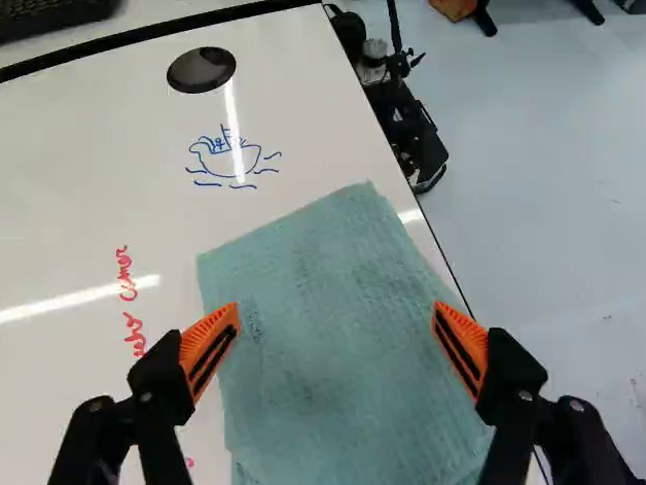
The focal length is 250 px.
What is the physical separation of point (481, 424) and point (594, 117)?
6.312 feet

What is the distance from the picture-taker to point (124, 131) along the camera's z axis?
297 mm

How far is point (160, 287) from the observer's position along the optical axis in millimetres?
221

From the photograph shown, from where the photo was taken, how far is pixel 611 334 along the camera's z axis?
849 mm

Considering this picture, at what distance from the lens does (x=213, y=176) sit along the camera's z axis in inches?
10.48

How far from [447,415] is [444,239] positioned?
990 mm

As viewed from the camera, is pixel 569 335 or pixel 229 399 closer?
pixel 229 399

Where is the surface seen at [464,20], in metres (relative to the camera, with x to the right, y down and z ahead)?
(0.935, -1.470, 1.616)

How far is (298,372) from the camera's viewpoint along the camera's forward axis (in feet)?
0.579

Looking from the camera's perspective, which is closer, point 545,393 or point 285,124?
point 285,124

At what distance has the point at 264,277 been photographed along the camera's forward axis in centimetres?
20.8

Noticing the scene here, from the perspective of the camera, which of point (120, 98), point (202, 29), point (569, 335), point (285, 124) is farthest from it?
point (569, 335)

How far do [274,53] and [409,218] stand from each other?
29.4 centimetres

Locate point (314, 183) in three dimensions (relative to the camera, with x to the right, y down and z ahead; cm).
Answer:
(-0.9, -6.0, 25.7)

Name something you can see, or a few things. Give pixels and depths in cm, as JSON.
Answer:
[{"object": "green towel", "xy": [344, 297], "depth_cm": 19.6}, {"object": "blue line drawing", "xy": [229, 159], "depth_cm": 27.4}]

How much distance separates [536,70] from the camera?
141.3 centimetres

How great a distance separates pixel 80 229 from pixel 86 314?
9.0 cm

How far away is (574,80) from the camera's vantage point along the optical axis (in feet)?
4.501
